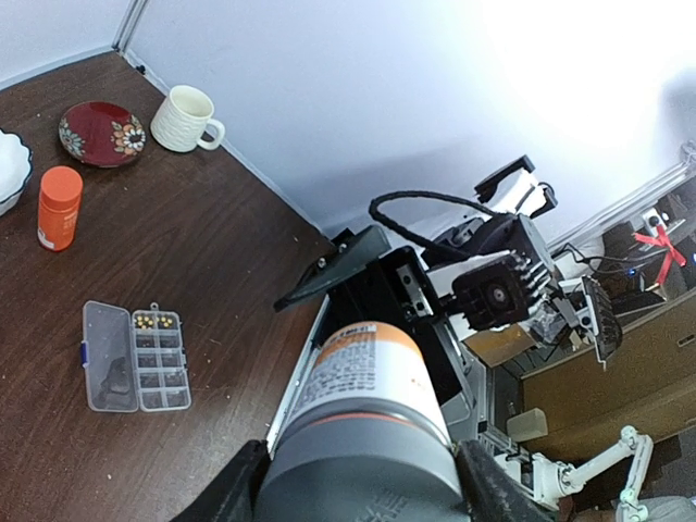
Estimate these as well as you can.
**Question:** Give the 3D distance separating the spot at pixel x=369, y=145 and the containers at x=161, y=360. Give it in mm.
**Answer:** 533

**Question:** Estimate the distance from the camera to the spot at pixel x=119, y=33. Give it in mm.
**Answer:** 578

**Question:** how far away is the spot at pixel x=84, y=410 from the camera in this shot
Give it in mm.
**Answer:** 312

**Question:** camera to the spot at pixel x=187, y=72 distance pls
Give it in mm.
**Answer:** 657

